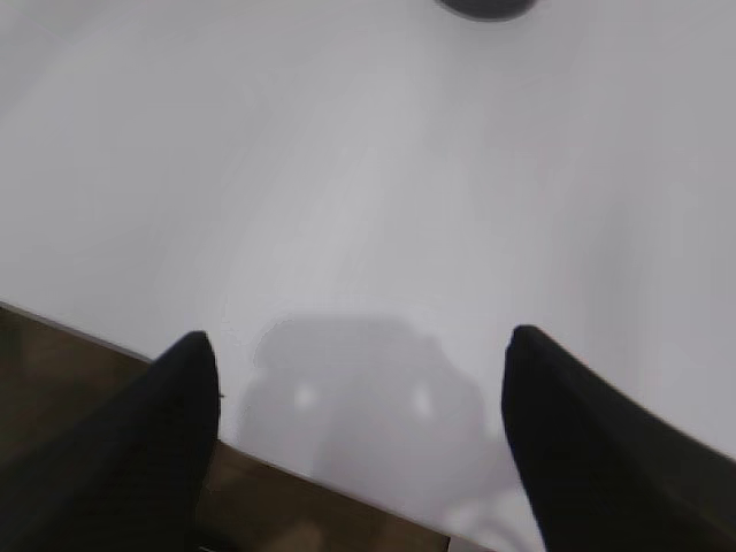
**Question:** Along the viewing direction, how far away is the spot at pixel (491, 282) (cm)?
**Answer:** approx. 29.9 cm

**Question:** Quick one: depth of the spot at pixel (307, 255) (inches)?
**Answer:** approx. 11.8 in

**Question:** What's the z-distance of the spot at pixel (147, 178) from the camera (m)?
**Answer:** approx. 0.316 m

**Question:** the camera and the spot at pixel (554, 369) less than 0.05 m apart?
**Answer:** no

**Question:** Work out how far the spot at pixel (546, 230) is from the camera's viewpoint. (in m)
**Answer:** approx. 0.316 m

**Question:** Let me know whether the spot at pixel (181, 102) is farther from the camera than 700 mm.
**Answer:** no

